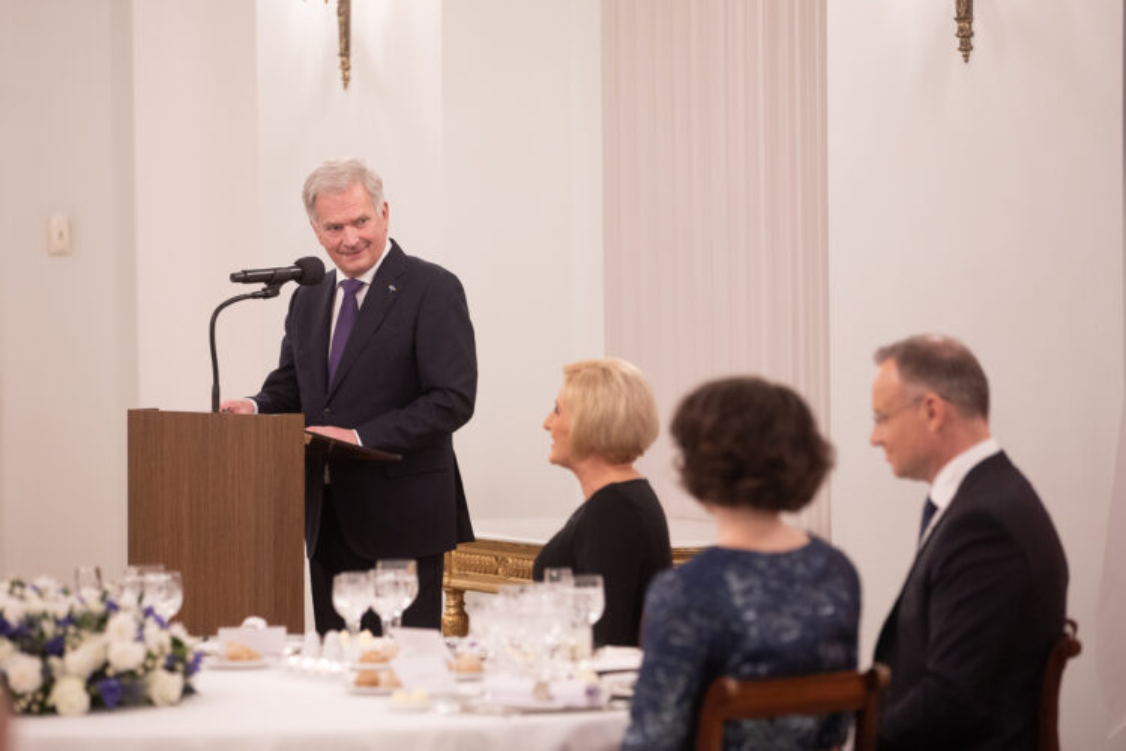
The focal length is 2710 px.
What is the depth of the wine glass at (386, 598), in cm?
528.0
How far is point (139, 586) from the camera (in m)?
5.287
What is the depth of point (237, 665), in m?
5.403
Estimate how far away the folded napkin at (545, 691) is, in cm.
466.2
